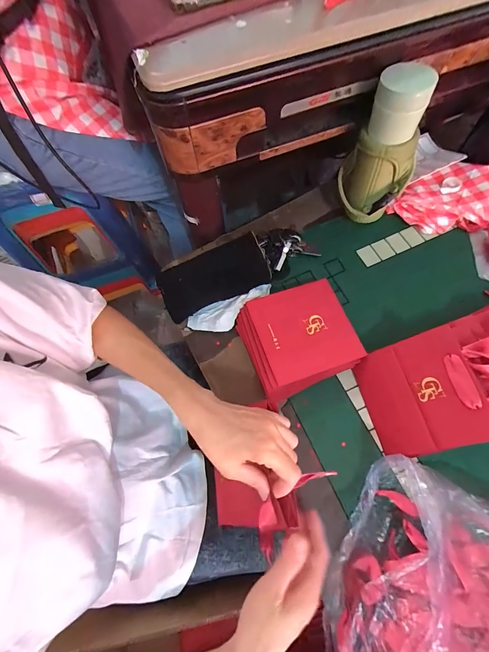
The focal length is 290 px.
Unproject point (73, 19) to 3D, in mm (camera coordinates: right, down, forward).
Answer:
(-290, -522, 498)

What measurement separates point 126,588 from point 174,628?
3.47 inches

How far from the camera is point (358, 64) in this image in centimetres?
36.5

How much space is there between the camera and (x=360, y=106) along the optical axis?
0.421 m

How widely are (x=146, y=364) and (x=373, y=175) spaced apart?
439mm

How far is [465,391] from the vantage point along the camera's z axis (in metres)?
0.344

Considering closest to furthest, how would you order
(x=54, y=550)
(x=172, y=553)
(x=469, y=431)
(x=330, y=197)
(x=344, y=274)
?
1. (x=54, y=550)
2. (x=469, y=431)
3. (x=172, y=553)
4. (x=344, y=274)
5. (x=330, y=197)

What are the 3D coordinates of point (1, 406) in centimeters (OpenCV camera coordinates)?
(-20.6, 6.8, 24.8)

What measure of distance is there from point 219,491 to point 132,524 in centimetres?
14.2

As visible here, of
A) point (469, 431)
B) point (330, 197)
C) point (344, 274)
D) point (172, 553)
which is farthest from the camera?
point (330, 197)

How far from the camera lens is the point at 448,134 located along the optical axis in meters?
0.611

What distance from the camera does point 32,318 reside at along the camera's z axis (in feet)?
0.993

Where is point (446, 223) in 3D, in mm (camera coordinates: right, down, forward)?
(364, -185, 527)

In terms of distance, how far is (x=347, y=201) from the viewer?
52.5 centimetres

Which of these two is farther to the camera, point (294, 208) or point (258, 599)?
point (294, 208)

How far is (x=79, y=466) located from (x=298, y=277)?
1.375ft

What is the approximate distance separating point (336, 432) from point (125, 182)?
0.599m

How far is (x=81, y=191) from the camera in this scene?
608 mm

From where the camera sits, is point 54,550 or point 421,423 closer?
point 54,550

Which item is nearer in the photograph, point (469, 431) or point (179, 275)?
point (469, 431)

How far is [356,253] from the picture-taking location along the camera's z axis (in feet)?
1.740

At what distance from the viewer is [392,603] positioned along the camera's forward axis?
29.6cm

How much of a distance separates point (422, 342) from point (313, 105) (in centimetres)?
34.9
